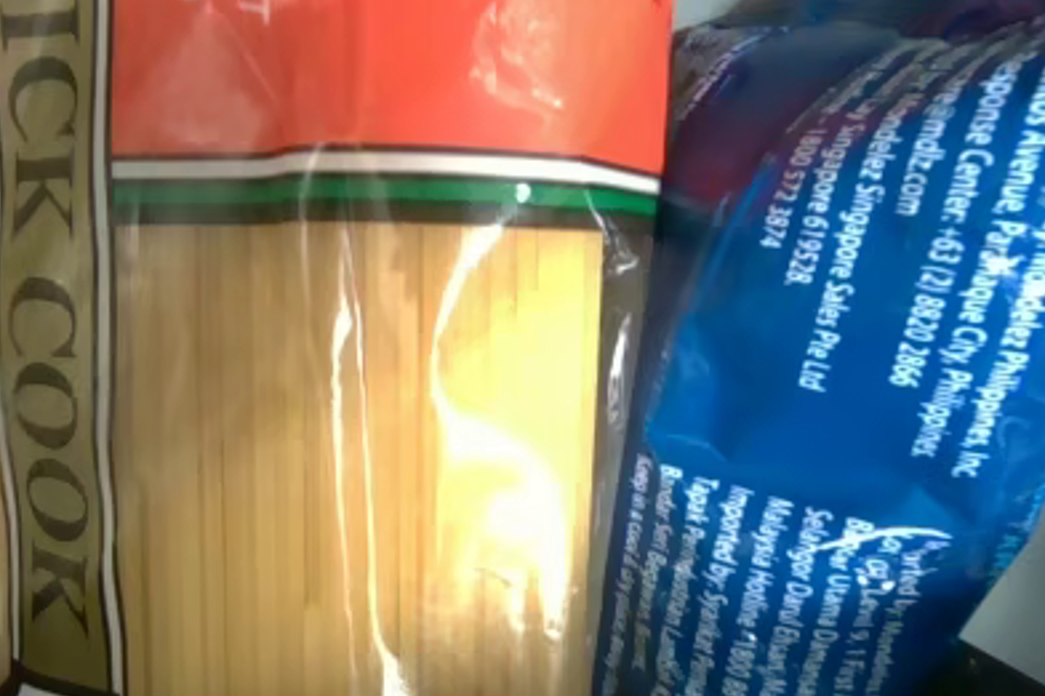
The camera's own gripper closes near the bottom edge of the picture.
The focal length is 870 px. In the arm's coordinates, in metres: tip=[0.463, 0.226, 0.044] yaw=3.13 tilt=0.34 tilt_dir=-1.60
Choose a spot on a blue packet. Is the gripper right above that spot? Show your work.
Blue packet: pixel (939, 124)
Where the gripper would land: (405, 674)
Offset right in the image ~ 0.041 m
Offset up in the image ~ 0.056 m
Image right, in the arm's axes = (cos(yaw), sin(yaw)) = (cos(3.13), sin(3.13)) = (-1.000, 0.012)
Image up, in the arm's axes = (-sin(yaw), cos(yaw)) = (-0.012, -1.000)
Move = offset right * image right + offset up * image up = 0.041 * (-1.000, 0.012) + 0.056 * (-0.012, -1.000) = (-0.042, -0.056) m
New position = tip + move = (0.463, 0.226) + (-0.042, -0.056) = (0.421, 0.170) m
Distance to move = sqrt((-0.042)**2 + (-0.056)**2) = 0.070 m
Lined up (within 0.02 m)? 0.070 >= 0.02, so no
